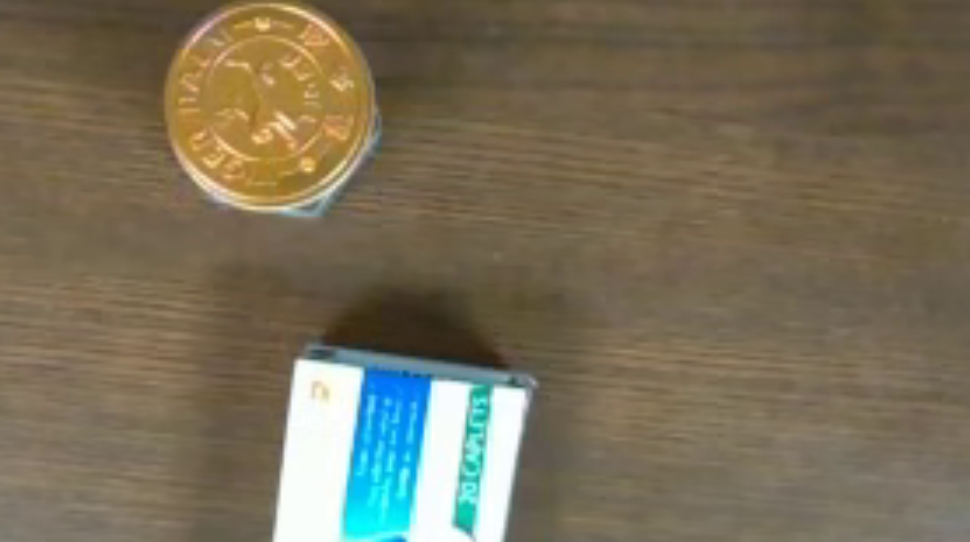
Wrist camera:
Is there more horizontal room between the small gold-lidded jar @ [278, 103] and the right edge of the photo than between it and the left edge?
yes
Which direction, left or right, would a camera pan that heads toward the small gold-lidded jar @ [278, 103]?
left
